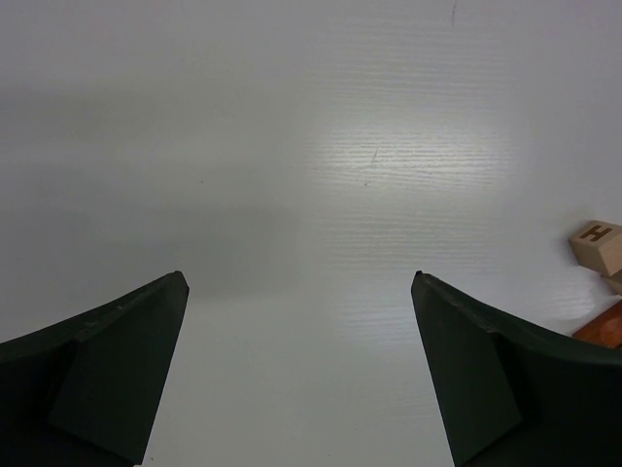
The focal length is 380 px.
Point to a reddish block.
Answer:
[608,326]

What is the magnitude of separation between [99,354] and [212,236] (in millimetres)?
189

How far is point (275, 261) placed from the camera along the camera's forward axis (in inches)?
11.23

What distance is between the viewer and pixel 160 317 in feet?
0.407

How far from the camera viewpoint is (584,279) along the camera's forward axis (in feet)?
1.084

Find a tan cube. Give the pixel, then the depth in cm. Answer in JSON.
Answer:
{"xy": [594, 242], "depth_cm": 29.9}

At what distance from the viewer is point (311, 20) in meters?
0.253

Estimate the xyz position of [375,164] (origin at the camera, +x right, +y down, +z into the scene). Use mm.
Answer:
(45, -51, 281)

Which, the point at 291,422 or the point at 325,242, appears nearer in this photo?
the point at 325,242

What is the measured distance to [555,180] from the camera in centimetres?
30.6

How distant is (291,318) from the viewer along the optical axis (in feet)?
0.974

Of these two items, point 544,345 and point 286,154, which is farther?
point 286,154

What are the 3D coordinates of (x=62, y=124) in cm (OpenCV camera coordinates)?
(-16.4, -7.1, 24.5)

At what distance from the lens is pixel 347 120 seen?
27.1 centimetres

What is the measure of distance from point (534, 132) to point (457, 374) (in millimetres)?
260

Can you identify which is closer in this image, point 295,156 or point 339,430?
point 295,156

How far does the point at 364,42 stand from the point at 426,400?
11.57 inches

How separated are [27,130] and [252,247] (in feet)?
0.534

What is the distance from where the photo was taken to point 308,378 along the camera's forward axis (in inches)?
12.22
